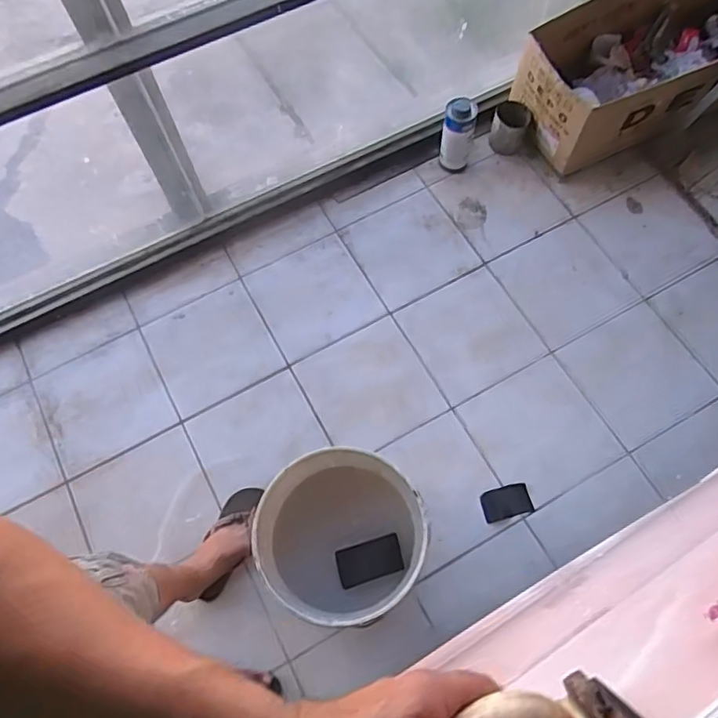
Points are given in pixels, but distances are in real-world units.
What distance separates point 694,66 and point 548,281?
71.7 cm

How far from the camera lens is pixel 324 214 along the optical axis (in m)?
1.696

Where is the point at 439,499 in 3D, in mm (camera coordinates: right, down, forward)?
(193, 338, 1360)

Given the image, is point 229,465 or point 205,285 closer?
point 229,465

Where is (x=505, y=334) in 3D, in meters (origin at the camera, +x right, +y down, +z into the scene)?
(0.386, -0.065, 1.487)

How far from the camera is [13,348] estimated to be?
61.90 inches

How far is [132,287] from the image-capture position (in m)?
1.626

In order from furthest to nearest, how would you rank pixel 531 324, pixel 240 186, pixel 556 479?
pixel 240 186, pixel 531 324, pixel 556 479

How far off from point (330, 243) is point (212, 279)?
35.4 cm

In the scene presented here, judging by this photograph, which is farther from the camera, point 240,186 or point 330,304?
point 240,186

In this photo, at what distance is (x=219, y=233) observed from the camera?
1664mm

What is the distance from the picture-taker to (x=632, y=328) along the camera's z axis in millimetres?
1500

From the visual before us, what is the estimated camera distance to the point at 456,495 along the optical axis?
4.454 feet

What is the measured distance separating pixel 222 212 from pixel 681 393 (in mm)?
1332

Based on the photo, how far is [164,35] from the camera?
3.656 feet

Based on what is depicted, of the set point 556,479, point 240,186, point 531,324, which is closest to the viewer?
point 556,479

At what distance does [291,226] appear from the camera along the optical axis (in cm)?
168.5

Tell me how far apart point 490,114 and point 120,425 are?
4.486ft

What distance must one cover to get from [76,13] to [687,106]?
1518 mm

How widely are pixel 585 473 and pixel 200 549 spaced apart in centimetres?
91.5

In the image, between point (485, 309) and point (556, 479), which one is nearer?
point (556, 479)

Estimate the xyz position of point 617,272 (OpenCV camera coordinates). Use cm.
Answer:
(70.9, -23.8, 155.3)

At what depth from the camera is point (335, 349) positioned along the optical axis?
59.18 inches
